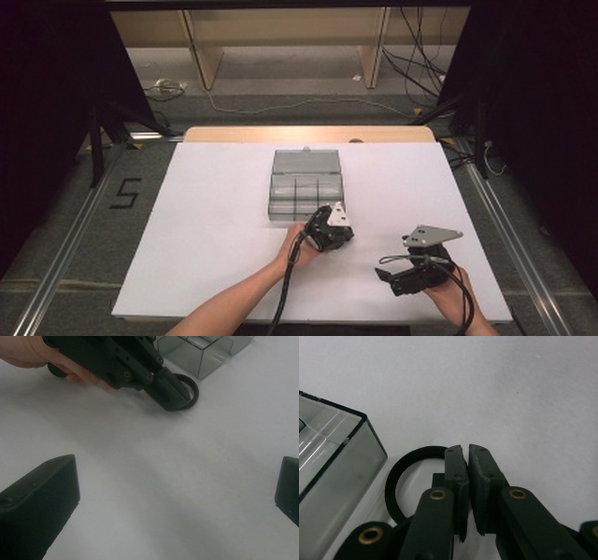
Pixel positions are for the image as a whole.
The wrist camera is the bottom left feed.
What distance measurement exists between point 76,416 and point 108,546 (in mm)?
130

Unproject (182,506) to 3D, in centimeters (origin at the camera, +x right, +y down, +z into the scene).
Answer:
(2.7, 4.7, 16.4)

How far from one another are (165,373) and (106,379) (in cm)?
5.6

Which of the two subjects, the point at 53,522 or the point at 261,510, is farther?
the point at 261,510

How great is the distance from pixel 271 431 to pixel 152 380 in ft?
0.416

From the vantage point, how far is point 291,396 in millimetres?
217

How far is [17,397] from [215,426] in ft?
0.708

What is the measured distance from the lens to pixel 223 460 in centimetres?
18.2

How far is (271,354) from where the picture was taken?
0.826 ft

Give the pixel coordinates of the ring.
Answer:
[190, 389]

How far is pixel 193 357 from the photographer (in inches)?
8.07

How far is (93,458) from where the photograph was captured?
0.189m

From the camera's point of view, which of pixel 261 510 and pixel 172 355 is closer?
pixel 261 510

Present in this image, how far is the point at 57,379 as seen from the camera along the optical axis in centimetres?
24.1

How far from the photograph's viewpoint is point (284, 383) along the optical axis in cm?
22.6

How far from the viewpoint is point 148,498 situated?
169 millimetres

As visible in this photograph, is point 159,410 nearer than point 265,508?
No

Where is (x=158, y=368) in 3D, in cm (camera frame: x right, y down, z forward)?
(0.8, -7.5, 18.9)
